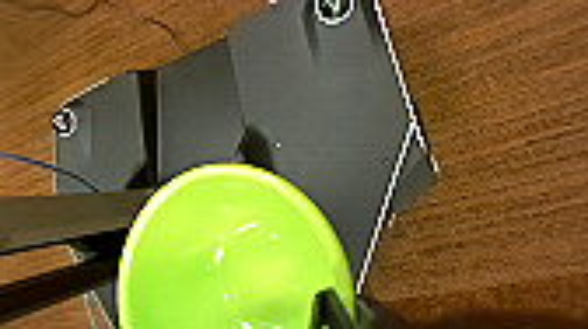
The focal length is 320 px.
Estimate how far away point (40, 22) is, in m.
1.012
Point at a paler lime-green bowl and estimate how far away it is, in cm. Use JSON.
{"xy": [232, 253], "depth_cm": 16.6}
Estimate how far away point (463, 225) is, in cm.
62.0
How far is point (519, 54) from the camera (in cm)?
58.4
